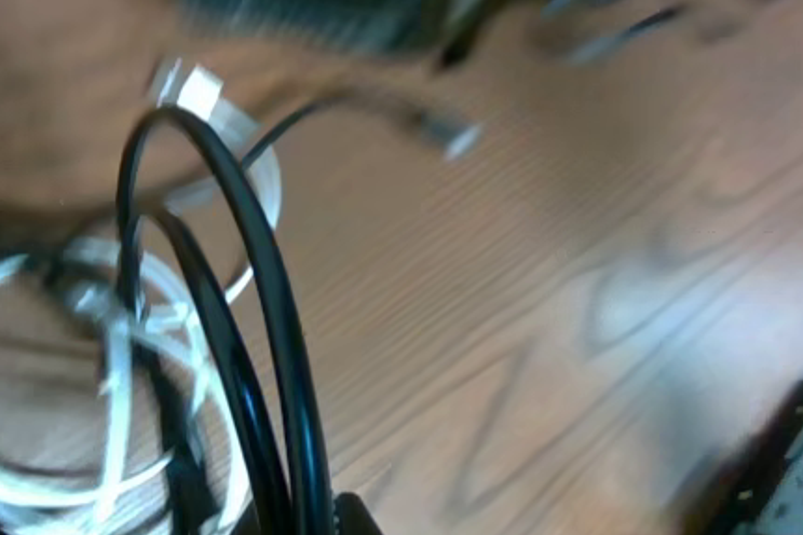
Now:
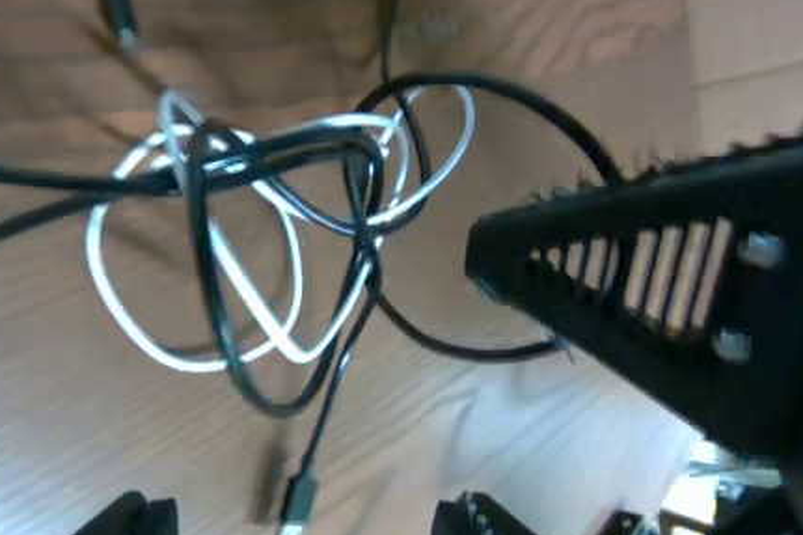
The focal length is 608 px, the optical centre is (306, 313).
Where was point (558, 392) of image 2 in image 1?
[708, 255]
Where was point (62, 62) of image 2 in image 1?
[180, 12]
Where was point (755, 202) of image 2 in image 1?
moved
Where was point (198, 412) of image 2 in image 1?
[339, 292]
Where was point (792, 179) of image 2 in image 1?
moved
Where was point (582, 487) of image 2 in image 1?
[753, 354]
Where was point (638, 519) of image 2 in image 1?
out of view
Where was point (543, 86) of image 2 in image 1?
out of view
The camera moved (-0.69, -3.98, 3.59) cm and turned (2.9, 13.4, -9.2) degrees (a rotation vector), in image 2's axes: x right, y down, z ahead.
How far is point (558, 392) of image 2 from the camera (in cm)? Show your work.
Same point in image 1: (708, 255)
Lens distortion: small
With the camera's turn undone = (708, 255) rotated by (-2.9, -13.4, 9.2) degrees = (529, 338)
Parallax in y = 338 - 392 = -54 px
Pixels from centre = 338 - 313 = 25 px
Depth = (focal length × move down - pixels from centre × move ahead) / parallax = (608 × (-3.98) - 25 × 3.59) / (-54) = (-2419.84 - 89.75) / (-54) = -2509.59 / (-54) = 46.5 cm
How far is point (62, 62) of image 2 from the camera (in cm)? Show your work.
Same point in image 1: (180, 12)
Lens distortion: small
With the camera's turn undone = (180, 12) rotated by (-2.9, -13.4, 9.2) degrees = (79, 2)
Parallax in y = 2 - 62 = -60 px
Pixels from centre = 2 - 313 = -311 px
Depth = (focal length × move down - pixels from centre × move ahead) / parallax = (608 × (-3.98) - (-311) × 3.59) / (-60) = (-2419.84 - (-1116.49)) / (-60) = -1303.35 / (-60) = 21.7 cm
